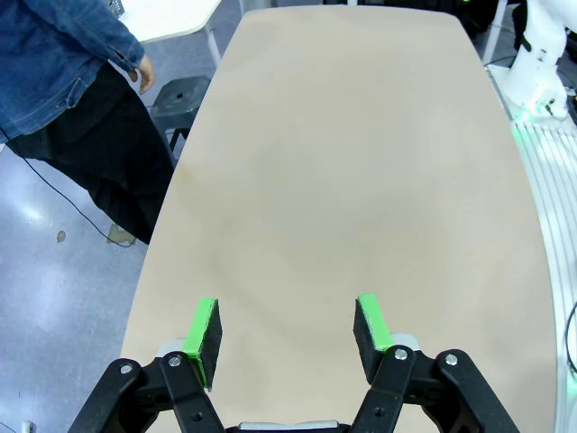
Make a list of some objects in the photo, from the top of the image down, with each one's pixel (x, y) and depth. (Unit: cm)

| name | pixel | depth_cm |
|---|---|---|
| white table | [148, 20] | 91.7 |
| dark gray plastic stool | [176, 106] | 133.6 |

